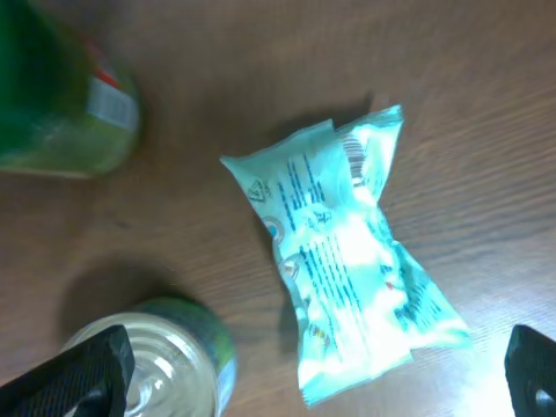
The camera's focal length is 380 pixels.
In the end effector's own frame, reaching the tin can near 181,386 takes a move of 63 millimetres left, 72 millimetres down and 47 millimetres forward.
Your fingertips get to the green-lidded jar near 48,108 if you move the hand 96 millimetres left, 48 millimetres up and 61 millimetres forward.
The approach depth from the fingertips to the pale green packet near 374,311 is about 60 millimetres.
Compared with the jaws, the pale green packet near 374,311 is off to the right.
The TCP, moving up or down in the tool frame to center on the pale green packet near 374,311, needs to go 39 millimetres down.
